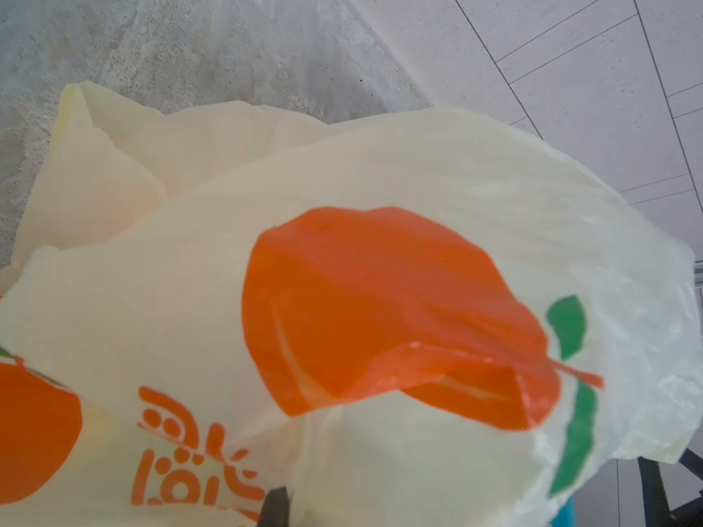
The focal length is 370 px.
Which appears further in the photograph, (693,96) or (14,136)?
(693,96)

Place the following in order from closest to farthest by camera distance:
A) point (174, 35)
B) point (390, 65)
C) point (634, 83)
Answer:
point (174, 35)
point (390, 65)
point (634, 83)

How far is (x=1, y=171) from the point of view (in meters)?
0.168

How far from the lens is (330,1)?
1.312ft

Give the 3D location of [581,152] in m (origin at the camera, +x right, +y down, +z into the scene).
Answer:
(0.325, -0.148, 0.619)

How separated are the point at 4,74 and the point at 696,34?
0.626 m

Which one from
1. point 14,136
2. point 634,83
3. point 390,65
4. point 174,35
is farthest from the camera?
point 634,83

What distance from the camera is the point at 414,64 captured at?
51.3cm

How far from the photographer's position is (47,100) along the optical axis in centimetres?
19.0

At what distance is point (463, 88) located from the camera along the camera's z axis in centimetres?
54.4

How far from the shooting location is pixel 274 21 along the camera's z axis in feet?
1.102

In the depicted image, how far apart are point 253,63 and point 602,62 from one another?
0.419 metres

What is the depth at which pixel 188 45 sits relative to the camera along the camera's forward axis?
0.264m

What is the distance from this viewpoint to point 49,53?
7.65 inches

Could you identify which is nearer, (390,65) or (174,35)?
(174,35)

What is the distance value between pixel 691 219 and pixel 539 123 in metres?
0.328

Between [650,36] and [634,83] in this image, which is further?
[634,83]

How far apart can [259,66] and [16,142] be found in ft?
0.639

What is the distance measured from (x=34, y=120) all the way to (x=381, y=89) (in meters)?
0.352

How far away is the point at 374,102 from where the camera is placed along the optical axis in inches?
16.97

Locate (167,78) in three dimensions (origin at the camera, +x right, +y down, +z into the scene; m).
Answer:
(-0.131, -0.121, 0.248)

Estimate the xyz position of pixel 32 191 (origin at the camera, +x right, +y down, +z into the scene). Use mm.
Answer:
(-172, -37, 173)

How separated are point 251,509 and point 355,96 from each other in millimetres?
380
